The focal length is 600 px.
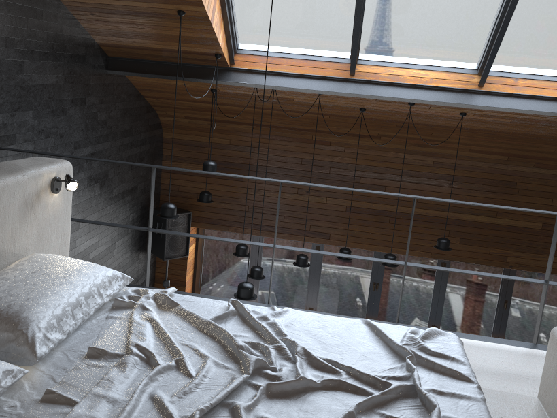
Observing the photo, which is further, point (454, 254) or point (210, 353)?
point (454, 254)

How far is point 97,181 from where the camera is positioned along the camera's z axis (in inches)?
266

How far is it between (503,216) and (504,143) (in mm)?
1245

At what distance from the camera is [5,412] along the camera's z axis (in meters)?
1.72

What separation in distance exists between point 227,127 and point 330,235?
2.19m

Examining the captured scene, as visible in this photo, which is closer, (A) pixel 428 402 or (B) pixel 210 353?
(A) pixel 428 402

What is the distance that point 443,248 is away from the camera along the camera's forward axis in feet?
23.6

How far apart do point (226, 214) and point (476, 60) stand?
434cm

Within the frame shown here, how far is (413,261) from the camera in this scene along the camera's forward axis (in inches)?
369

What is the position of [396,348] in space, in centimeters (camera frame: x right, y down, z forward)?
(45, 54, 237)

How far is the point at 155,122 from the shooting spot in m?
8.50

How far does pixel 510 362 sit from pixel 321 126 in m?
4.82

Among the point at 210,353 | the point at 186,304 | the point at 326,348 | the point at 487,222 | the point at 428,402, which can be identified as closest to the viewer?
the point at 428,402

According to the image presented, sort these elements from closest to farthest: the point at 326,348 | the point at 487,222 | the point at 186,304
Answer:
the point at 326,348 < the point at 186,304 < the point at 487,222

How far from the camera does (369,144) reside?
8.44 metres

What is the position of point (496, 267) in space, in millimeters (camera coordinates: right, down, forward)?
(3275, 880, 9233)

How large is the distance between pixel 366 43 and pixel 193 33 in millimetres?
1799

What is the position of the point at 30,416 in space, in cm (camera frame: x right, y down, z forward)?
(-71, 59, 171)

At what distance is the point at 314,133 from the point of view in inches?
330

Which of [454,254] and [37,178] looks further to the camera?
[454,254]

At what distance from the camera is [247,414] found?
1.82 meters

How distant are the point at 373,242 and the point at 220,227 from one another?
2.29m

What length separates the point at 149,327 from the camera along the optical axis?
7.64 feet
